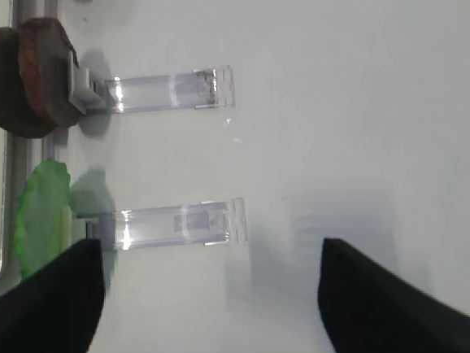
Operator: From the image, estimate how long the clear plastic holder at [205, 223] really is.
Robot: 0.141 metres.
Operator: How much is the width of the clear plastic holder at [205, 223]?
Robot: 0.033 metres.
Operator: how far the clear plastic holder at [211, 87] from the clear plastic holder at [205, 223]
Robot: 0.127 metres.
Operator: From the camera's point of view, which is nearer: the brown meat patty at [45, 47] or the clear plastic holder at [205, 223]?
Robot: The brown meat patty.
